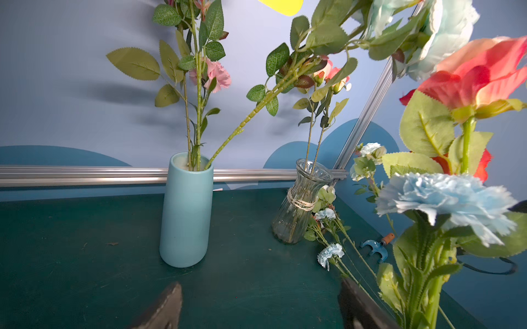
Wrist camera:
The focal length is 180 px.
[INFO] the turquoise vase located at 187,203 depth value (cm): 30.4
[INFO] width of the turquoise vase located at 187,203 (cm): 7.9
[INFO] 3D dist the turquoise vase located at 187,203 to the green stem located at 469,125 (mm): 345
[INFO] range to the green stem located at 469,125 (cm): 16.0
